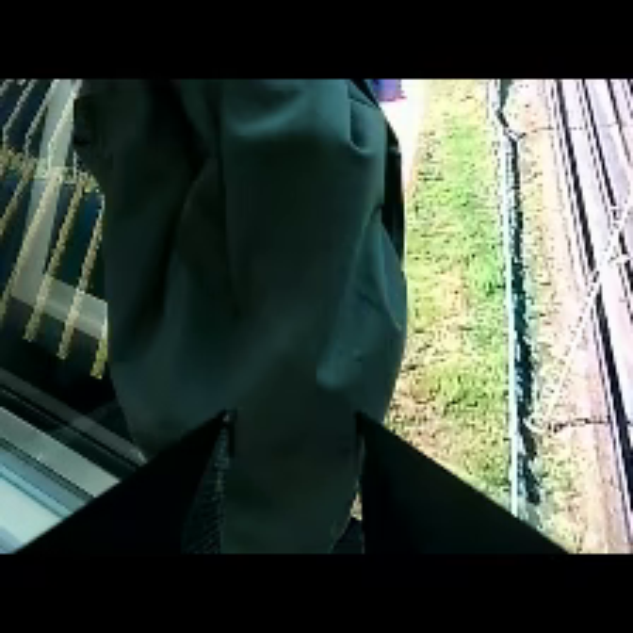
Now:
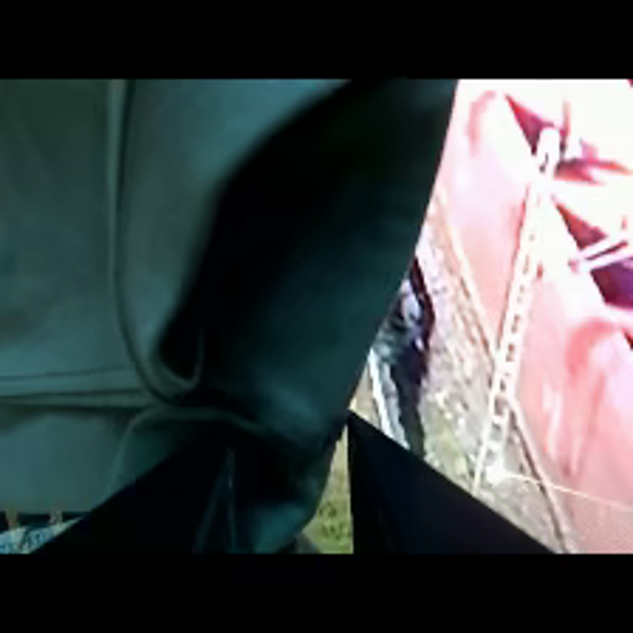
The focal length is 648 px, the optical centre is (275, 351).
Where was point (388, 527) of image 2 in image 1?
on the gripper
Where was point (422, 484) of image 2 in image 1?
on the gripper
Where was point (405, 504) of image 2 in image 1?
on the gripper
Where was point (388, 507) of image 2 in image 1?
on the gripper
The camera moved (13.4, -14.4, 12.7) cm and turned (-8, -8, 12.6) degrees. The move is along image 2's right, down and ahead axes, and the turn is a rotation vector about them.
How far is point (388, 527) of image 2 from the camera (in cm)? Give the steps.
In image 1: it moves with the camera, so can't triangulate
Estimated depth ≈ 12.0 cm
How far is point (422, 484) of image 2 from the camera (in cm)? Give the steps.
In image 1: it moves with the camera, so can't triangulate
Estimated depth ≈ 12.2 cm
